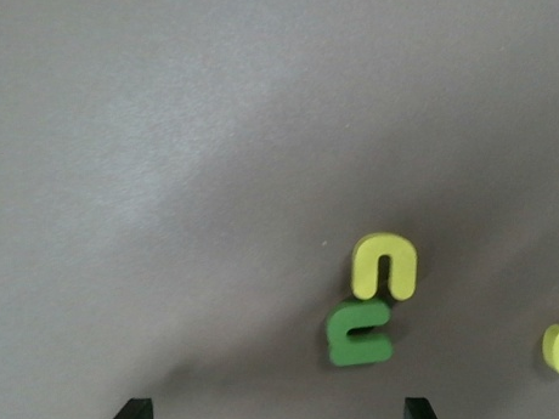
distance camera to pixel <57, 204>:
17.8 centimetres
pixel <248, 89> to pixel <287, 413> dist:
12.6 centimetres
pixel <357, 250> distance to camera:
17.2 centimetres
